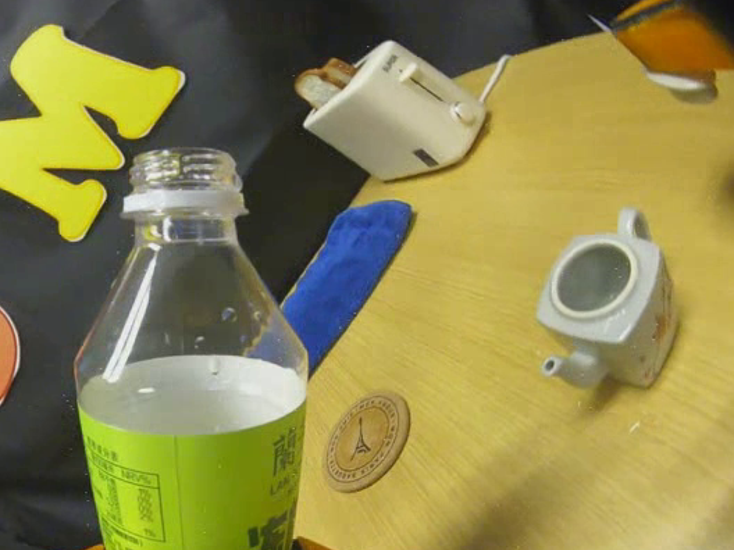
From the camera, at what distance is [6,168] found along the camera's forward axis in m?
0.505

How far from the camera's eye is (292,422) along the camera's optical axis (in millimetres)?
96

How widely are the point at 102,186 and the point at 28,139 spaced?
0.157m

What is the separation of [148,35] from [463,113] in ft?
1.563

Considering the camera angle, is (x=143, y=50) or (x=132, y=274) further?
(x=143, y=50)

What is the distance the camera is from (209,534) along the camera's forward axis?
0.259 ft

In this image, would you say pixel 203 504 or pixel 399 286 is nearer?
pixel 203 504

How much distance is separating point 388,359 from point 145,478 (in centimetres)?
33.6

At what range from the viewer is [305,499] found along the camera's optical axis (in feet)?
1.092

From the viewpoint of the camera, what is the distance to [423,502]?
0.254 m

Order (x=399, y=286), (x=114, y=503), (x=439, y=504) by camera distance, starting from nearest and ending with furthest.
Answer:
(x=114, y=503) < (x=439, y=504) < (x=399, y=286)

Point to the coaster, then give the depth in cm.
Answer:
[366,443], 33.0 cm

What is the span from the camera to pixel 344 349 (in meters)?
0.467

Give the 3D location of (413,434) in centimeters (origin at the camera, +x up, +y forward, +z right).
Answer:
(-12.8, 30.9, 4.0)

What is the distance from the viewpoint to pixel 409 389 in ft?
1.151

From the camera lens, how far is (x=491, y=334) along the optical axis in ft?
1.081

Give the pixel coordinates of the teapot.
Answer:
(606,299)

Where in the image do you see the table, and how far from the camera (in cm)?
(556, 524), 18.2 cm

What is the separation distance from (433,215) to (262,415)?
0.458 m

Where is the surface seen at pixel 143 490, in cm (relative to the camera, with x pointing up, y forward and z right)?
(-5.2, 7.5, -4.5)
